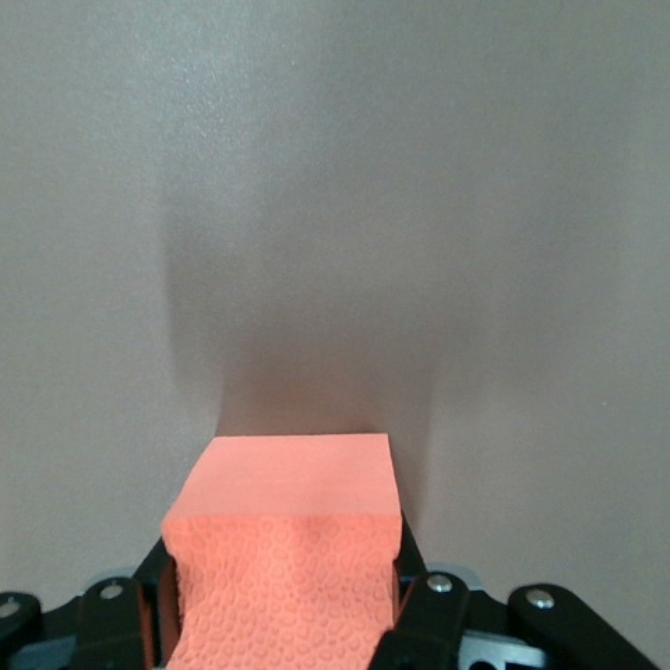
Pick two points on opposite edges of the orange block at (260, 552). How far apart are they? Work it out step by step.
Real size ≈ 5.3 cm
Opposite edges: (169, 552), (397, 552)
Size in the image = 397 − 169 = 228 px
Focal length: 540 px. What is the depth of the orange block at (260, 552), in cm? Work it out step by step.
Depth = focal length × real size / size in the image = 540 × 5.3 / 228 = 12.6 cm
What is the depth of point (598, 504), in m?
0.190
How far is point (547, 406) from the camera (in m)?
0.184
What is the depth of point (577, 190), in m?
0.171
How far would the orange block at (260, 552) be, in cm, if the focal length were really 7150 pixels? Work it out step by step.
Depth = focal length × real size / size in the image = 7150 × 5.3 / 228 = 166.2 cm
